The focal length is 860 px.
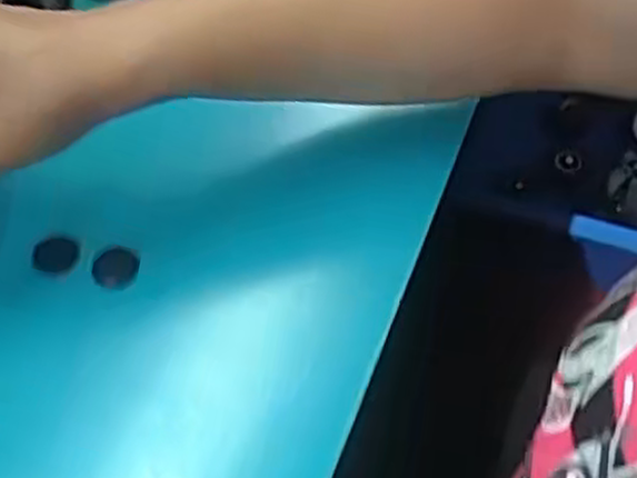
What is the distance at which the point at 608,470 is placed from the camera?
0.811 ft

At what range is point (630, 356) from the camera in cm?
24.8

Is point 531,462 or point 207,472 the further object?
point 207,472

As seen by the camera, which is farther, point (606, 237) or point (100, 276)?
point (606, 237)

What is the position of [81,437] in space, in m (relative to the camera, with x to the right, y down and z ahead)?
(-0.099, 0.083, 0.357)

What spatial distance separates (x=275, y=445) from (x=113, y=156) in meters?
0.163

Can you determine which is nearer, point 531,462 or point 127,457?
point 531,462

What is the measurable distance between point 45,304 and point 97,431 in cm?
6.5

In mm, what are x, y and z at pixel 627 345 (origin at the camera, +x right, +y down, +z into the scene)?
(89, 31, 252)

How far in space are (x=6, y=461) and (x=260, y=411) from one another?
4.24 inches

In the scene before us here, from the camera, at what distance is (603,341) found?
0.265 m

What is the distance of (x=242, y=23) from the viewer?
0.344 metres

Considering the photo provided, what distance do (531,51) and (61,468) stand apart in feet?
0.842

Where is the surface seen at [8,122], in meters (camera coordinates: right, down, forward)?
(-0.114, -0.043, 0.314)

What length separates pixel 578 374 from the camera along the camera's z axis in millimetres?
270

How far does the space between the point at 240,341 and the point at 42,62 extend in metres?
0.144

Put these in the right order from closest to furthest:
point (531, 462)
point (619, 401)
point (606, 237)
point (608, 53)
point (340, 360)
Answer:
point (619, 401) < point (531, 462) < point (608, 53) < point (340, 360) < point (606, 237)

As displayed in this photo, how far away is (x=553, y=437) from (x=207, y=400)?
146 mm

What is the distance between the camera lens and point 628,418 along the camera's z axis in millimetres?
241

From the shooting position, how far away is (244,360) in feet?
1.223

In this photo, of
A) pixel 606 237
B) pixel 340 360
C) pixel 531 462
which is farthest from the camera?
pixel 606 237

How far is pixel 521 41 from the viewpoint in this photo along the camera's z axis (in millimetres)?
349

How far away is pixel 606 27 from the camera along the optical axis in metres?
0.333
